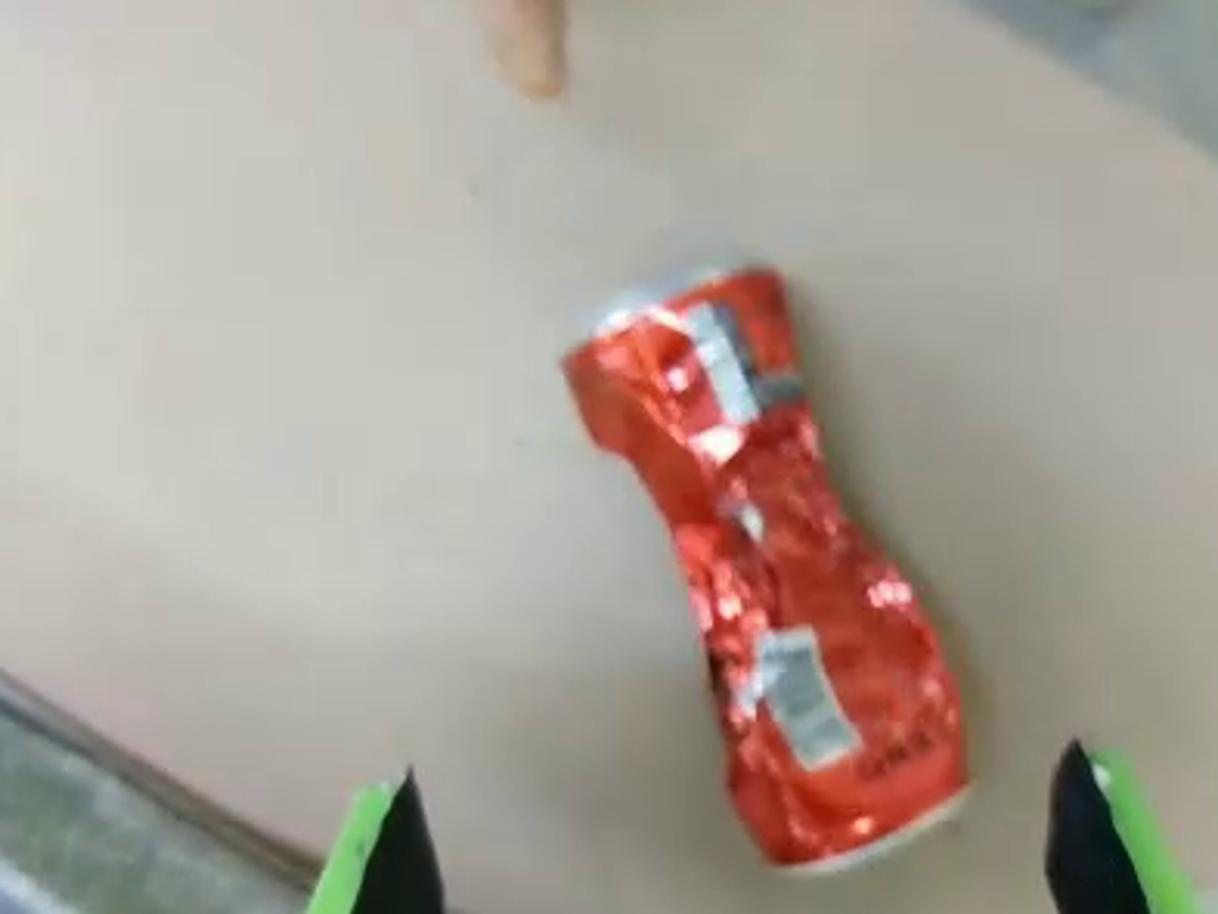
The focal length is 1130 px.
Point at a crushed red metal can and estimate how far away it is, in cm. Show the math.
Pixel: (773, 608)
Edge pixels: (668, 296), (884, 843)
Size in pixels = √((884 − 668)² + (843 − 296)²) = 588 px
Physical size ≈ 11.7 cm
Distance = focal length × physical size / size in pixels = 1130 × 11.7 / 588 = 22.5 cm
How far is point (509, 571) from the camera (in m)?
0.266
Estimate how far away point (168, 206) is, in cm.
26.5
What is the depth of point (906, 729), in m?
0.221
